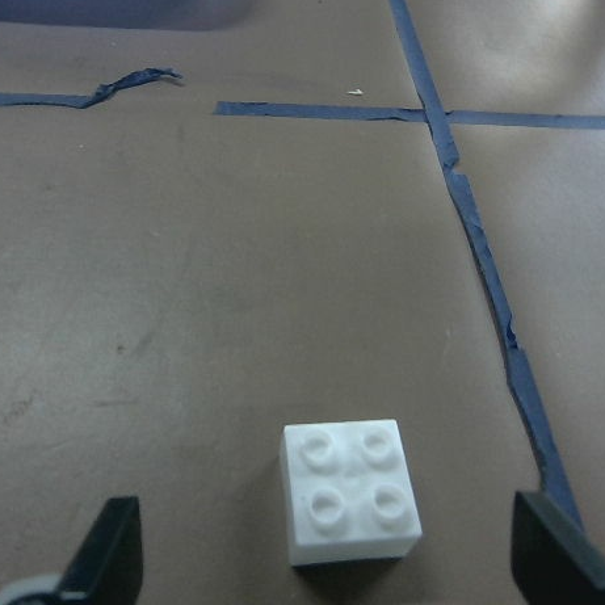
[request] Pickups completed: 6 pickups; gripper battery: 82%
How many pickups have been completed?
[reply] 6 pickups have been completed.
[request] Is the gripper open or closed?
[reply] Open
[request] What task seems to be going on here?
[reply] Picking up or placing a toy brick
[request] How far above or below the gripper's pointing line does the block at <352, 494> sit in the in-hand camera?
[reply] 0.3 inches up
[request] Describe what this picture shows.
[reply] A white toy brick with four studs sits between the dark fingers of a gripper on a brown surface marked with strips of blue tape.
